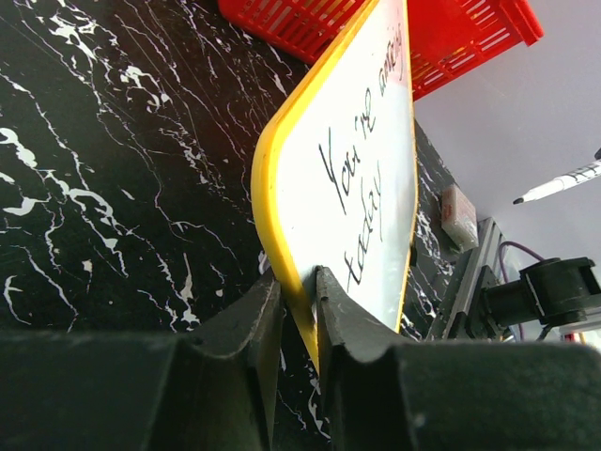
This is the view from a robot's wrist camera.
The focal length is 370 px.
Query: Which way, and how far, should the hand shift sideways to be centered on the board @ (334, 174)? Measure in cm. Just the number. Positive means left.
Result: -1.6
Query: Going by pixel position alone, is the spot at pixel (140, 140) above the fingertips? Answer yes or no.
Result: yes
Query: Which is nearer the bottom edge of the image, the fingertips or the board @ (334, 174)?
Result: the fingertips
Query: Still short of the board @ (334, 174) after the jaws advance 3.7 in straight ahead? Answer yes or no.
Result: no
